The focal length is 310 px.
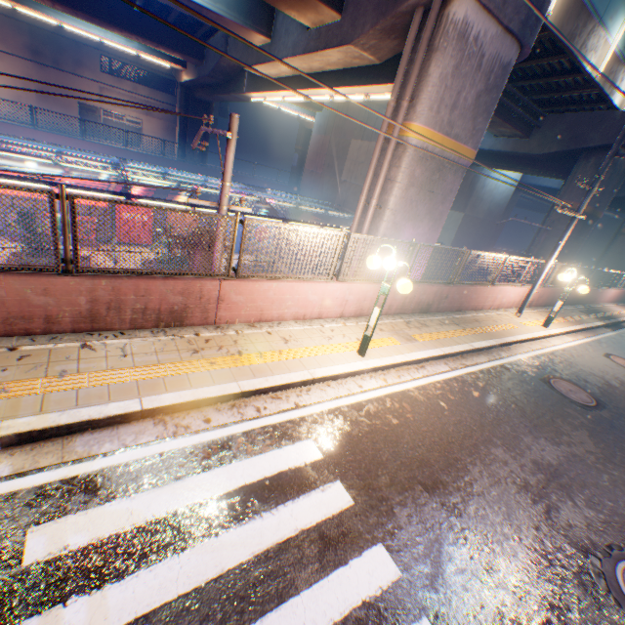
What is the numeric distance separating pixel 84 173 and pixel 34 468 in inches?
1002

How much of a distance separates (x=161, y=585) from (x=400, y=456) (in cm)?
339

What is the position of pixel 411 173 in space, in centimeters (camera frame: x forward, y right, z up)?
(930, 295, 414)

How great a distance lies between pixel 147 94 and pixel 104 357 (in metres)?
45.4

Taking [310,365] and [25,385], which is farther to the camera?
[310,365]

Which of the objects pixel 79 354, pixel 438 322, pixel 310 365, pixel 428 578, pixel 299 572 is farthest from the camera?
pixel 438 322

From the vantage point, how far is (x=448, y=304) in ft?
35.5

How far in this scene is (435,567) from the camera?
348 cm

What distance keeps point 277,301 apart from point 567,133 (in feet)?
63.7

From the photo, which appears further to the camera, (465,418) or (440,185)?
(440,185)

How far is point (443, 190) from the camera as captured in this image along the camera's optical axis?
34.0 ft

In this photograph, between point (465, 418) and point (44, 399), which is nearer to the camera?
point (44, 399)

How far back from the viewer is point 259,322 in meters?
6.93

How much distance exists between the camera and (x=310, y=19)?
10797 mm

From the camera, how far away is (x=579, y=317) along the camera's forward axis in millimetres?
15578

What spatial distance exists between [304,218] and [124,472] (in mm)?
29344

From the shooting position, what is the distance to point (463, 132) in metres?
9.50

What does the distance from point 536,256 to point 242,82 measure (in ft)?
69.6

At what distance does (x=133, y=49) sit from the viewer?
2364 centimetres

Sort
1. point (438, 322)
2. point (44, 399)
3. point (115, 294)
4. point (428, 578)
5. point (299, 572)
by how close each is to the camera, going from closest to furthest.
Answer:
1. point (299, 572)
2. point (428, 578)
3. point (44, 399)
4. point (115, 294)
5. point (438, 322)

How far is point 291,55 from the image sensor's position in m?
12.6

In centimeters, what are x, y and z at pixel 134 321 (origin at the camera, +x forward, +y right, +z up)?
(550, -314, -16)

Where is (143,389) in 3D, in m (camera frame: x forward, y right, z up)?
(4.45, -2.41, -1.09)
